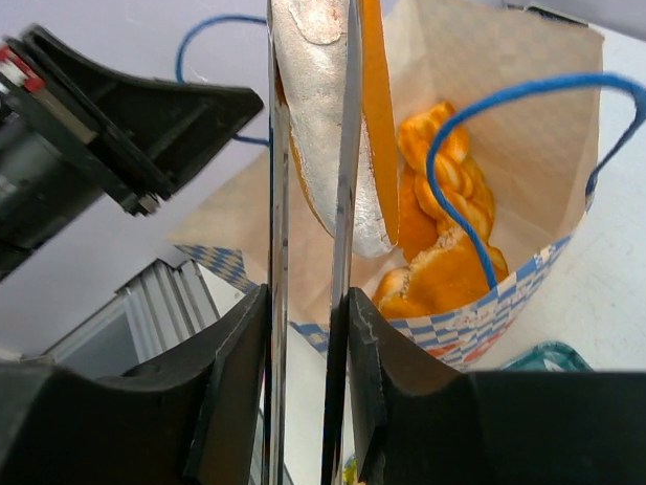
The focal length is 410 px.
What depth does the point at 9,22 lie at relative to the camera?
1.359ft

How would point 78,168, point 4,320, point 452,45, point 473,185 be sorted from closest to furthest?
point 78,168 < point 452,45 < point 473,185 < point 4,320

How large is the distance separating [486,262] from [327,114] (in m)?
0.242

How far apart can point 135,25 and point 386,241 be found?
46.1cm

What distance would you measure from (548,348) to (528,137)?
210mm

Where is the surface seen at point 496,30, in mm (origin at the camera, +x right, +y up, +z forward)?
(126, 153, 297)

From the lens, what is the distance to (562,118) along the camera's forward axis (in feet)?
1.015

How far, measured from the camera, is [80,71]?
200 mm

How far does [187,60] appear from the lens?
1.709 ft

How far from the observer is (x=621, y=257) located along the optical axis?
43.0 centimetres

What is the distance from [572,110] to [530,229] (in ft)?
0.604

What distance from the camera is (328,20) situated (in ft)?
0.472

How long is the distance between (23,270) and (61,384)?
68.9 cm

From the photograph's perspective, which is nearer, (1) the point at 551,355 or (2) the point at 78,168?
(2) the point at 78,168

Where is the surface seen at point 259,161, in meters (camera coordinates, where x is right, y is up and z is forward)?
(-0.048, 0.061, 0.313)

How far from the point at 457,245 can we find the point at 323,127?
0.774 feet

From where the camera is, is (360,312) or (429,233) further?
(429,233)

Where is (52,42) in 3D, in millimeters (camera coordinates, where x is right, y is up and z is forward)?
(-125, 93, 191)

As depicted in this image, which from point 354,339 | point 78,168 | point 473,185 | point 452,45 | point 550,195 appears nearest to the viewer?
point 354,339

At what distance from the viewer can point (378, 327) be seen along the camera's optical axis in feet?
0.341

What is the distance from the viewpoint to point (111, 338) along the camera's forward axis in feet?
2.182

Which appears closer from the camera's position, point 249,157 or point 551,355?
point 551,355

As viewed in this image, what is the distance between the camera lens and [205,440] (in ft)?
0.211
